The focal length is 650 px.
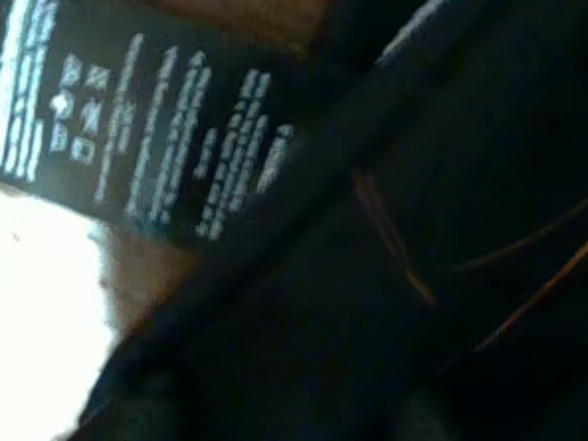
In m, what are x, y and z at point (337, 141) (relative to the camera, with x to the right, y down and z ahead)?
(0.005, -0.010, 0.081)

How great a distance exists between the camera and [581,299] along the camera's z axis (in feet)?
0.293

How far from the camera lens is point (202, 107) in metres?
0.082

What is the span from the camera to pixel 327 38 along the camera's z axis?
0.080 metres

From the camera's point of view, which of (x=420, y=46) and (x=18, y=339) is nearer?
(x=420, y=46)

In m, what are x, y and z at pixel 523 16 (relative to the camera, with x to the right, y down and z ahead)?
(0.027, -0.024, 0.075)

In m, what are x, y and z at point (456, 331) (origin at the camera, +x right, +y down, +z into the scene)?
(0.022, 0.015, 0.090)

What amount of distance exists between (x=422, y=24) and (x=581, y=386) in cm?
5.6

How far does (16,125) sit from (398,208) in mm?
52

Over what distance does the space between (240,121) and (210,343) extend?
3.1 cm

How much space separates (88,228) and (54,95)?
1.9 centimetres

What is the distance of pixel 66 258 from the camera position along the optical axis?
9.2 centimetres

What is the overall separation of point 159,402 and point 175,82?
0.044m

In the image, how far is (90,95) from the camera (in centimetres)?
8.4

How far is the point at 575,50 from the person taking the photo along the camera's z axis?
7.7cm

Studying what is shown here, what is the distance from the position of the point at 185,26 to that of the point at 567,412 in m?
0.076

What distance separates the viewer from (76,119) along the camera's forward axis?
0.085 m

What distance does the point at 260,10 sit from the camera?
8.0 cm

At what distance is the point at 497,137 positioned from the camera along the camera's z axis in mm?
81
